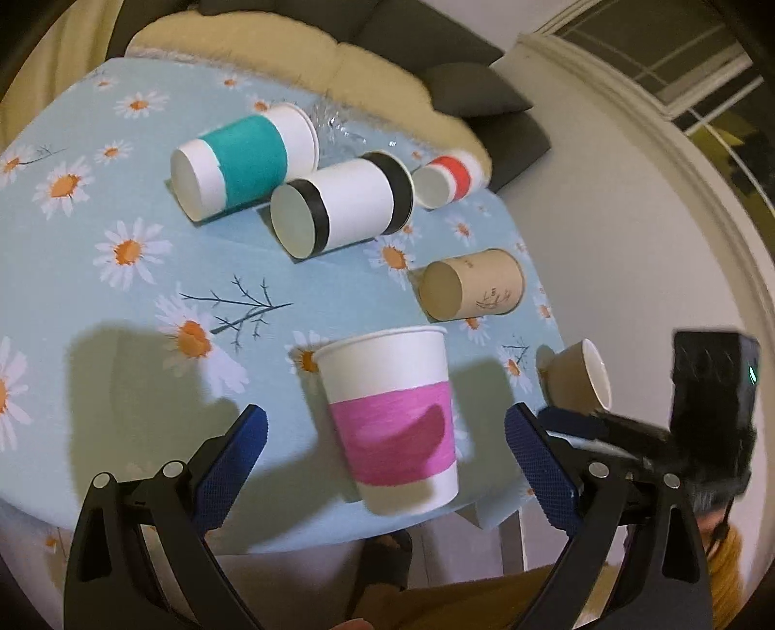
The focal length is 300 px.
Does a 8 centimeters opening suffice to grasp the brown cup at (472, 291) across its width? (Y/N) Y.
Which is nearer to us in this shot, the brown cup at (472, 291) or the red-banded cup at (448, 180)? brown cup
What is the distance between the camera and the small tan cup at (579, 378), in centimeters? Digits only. 29.6
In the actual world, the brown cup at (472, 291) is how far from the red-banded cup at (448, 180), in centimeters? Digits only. 15.8
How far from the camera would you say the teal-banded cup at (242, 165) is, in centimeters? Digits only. 14.9
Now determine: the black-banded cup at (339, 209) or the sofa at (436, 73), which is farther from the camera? sofa
